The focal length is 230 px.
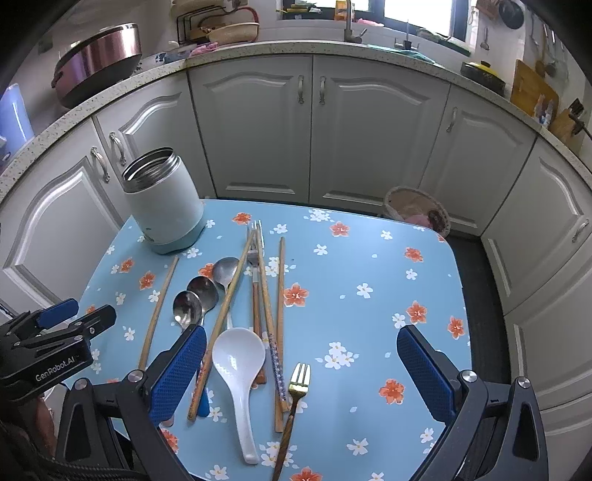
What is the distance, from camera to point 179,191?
0.252m

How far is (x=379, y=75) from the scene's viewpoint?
0.501 m

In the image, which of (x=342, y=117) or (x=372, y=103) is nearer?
(x=372, y=103)

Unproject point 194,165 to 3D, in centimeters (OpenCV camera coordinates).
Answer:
(-42.5, -40.0, 81.1)

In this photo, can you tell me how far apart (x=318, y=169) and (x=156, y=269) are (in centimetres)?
74.9

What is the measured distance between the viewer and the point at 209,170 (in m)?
0.943

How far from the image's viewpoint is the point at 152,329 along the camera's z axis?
0.232 meters

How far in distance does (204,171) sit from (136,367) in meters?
0.905

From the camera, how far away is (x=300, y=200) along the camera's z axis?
39.99 inches

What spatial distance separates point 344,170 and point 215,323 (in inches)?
31.53

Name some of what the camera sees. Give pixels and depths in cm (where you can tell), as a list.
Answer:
- gold fork [296,391]: 19.1 cm
- speckled counter [258,47]
- woven basket [416,210]: 82.6 cm
- pink pan [99,55]
- white spoon [238,364]: 20.4 cm

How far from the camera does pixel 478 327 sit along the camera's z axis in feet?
2.291

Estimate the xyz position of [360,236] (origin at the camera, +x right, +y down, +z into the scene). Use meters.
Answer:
(0.090, -0.037, 0.321)

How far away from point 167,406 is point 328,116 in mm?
834

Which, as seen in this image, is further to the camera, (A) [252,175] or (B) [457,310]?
(A) [252,175]

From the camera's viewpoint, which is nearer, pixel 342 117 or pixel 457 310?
pixel 457 310

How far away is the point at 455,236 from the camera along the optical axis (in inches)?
38.46

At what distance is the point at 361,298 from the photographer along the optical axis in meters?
0.264
